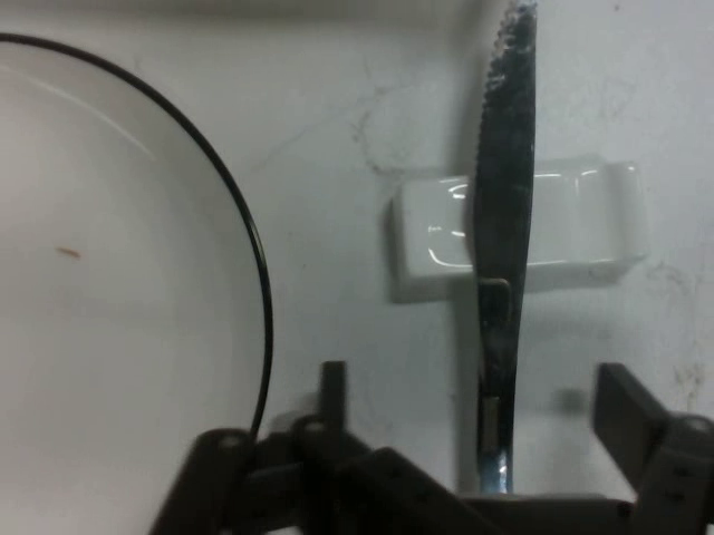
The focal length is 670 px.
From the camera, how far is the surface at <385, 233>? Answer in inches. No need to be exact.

8 inches.

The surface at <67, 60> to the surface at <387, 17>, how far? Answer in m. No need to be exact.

0.10 metres.

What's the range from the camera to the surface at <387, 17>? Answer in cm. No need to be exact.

23 centimetres.

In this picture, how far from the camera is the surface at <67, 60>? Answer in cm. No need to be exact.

21 centimetres.

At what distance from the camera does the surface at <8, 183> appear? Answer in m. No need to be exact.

0.22 metres.

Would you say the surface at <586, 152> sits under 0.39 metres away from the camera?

Yep.

